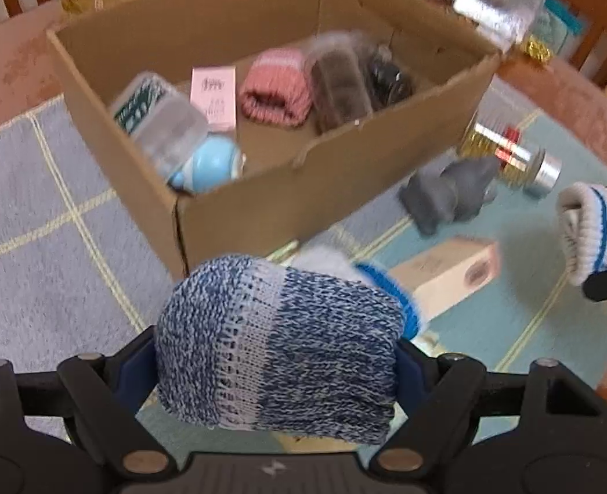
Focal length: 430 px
Q1. Quick one: depth of the pink sock roll @ 278,85, in centimeters? Roughly is fine. Spell it out.
A1. thirty-three centimetres

Q2. Depth to the blue-and-white speckled rolled sock @ 278,347, please. [centimeters] Roughly is fine. Spell it out.
A2. twelve centimetres

Q3. How far is the pink sock roll @ 278,85 located from the point at 505,122, in centimeters? Roughly is fine. Spell it out.
A3. twenty-four centimetres

Q4. Work out how far the point at 505,122 is from the camera's viewpoint. [centimeters] Roughly is fine. Spell it out.
A4. forty-one centimetres

